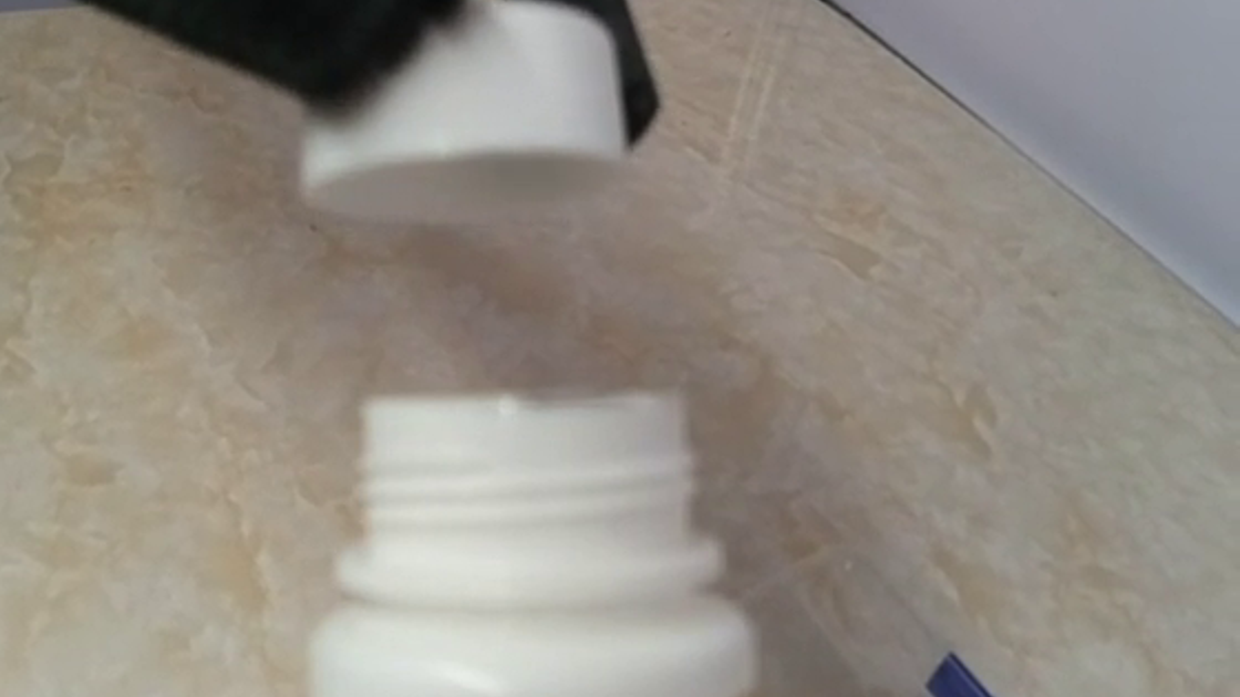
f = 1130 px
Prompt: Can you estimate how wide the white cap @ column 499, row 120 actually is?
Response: It measures about 1.0 in.

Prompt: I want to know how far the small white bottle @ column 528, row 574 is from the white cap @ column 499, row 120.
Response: Roughly 1.3 in.

